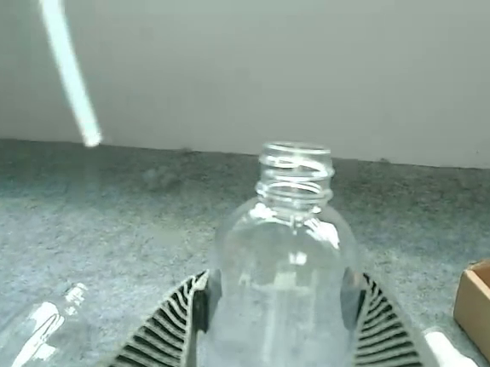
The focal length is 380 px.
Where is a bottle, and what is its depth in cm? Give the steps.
Location: (284, 283)
Edges: (210, 273), (361, 282)
Span in pixels = sqrt((361 - 210)^2 + (282 - 273)^2) = 151 px
True span ≈ 5.2 cm
Distance = focal length * true span / span in pixels = 380 * 5.2 / 151 = 13.1 cm
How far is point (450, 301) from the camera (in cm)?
25.9
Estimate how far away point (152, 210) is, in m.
0.38
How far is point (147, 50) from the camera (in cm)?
44.5
